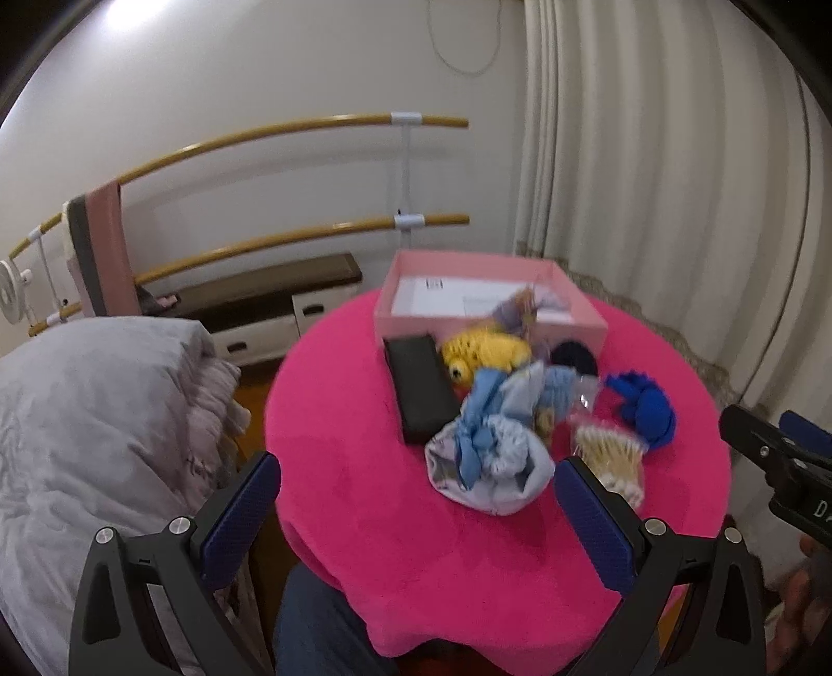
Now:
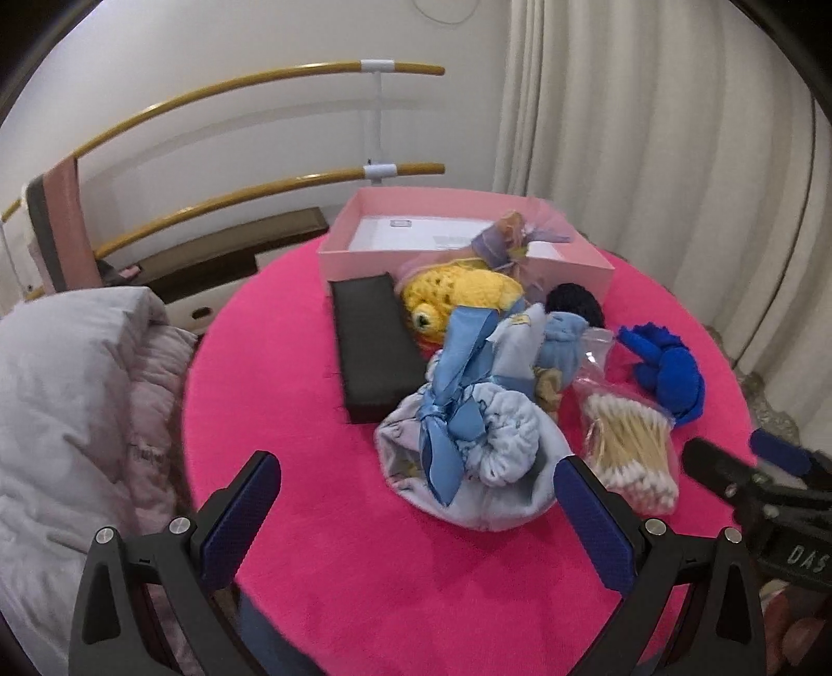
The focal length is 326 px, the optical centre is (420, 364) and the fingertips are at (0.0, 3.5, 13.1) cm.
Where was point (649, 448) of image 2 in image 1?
[621, 465]
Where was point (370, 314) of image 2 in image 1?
[418, 366]
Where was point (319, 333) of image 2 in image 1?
[376, 378]
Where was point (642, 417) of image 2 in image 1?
[618, 443]
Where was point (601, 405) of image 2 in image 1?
[585, 433]
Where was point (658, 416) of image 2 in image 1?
[632, 442]
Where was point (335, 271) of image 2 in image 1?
[387, 329]
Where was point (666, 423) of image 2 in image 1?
[638, 447]
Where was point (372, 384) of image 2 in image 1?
[423, 417]
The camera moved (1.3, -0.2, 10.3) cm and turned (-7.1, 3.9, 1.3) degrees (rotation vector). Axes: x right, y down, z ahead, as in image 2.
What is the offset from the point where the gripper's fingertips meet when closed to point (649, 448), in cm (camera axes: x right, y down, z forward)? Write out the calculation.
Match in image 1: (621, 465)
Lens distortion: too large to triangulate
Depth ≈ 17.7 cm
Right of the camera ≈ 15.7 cm
Down from the camera ≈ 5.8 cm
From the fingertips = (right, down, depth) - fingertips = (15.7, 5.8, 17.7) - (0.0, 3.5, 13.1) = (15.7, 2.3, 4.6) cm
Between the fingers? no
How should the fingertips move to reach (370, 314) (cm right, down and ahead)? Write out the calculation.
Match in image 1: (418, 366)
Lens distortion: too large to triangulate
Depth ≈ 27.8 cm
Right of the camera = (x - centre x) · depth / focal length = (370 - 420) · 27.8 / 326 = -4.3 cm
Down from the camera = (y - centre y) · depth / focal length = (314 - 364) · 27.8 / 326 = -4.3 cm
From the fingertips = (right, down, depth) - fingertips = (-4.3, -4.3, 27.8) - (0.0, 3.5, 13.1) = (-4.3, -7.8, 14.7) cm
Between the fingers? no
